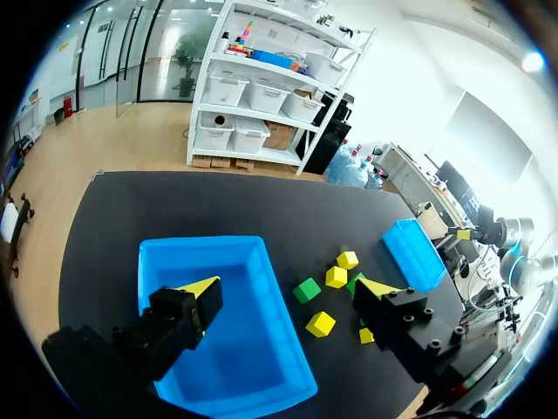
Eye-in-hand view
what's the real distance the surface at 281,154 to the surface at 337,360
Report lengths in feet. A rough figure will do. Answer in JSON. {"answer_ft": 6}
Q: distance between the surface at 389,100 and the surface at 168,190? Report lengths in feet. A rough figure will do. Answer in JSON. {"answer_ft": 10}
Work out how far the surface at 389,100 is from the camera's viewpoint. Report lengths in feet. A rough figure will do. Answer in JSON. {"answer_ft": 7}
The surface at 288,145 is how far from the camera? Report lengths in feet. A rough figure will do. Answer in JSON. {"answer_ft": 6}
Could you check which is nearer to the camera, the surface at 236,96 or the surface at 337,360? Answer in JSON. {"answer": "surface at 337,360"}
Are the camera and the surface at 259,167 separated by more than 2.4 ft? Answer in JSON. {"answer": true}
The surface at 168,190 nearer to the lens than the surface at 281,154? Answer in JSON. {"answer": true}
